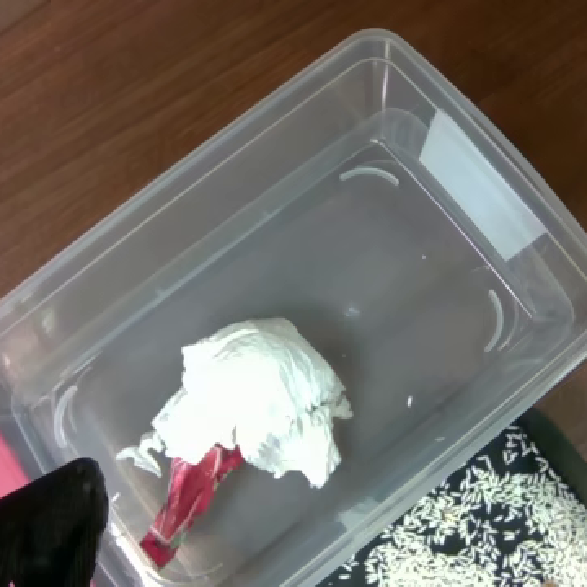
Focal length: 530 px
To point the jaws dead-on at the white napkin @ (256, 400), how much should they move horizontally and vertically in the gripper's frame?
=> left: 5.7 centimeters, down: 10.4 centimeters
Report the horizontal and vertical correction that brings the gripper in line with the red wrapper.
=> left: 10.1 centimeters, down: 16.2 centimeters
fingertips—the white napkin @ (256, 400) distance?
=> about 20.5 centimeters
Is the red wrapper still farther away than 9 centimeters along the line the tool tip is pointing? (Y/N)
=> Y
